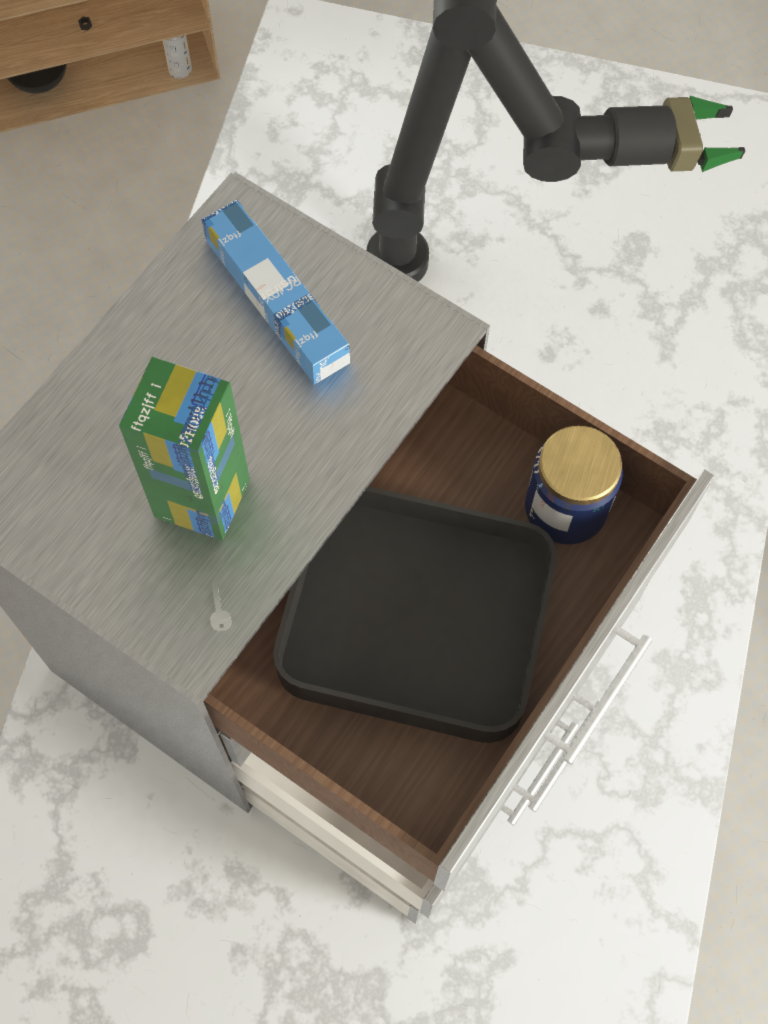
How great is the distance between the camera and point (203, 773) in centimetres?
168.4

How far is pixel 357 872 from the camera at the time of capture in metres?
1.64

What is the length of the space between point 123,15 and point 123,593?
2145mm

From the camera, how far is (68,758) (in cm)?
176.8

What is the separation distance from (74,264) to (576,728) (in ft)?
5.83

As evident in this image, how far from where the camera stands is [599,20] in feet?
10.76

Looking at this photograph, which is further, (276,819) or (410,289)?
(276,819)

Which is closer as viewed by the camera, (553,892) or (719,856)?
(553,892)

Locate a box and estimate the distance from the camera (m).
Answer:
(187,447), 1.126 m

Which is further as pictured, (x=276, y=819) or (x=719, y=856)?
(x=719, y=856)

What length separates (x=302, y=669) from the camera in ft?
4.57

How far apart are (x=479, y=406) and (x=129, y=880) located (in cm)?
73.0

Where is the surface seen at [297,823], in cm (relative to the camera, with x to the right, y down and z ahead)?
(-10.1, 36.4, 163.3)

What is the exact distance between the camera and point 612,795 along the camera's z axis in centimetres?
175.5

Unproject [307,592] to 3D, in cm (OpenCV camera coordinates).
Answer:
(-7.8, 8.2, 142.3)

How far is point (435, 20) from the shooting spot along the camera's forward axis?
1526 millimetres

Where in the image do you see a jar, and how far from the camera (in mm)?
(574, 484), 1347 mm

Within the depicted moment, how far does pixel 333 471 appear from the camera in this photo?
1336 mm

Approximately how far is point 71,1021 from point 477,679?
686 mm
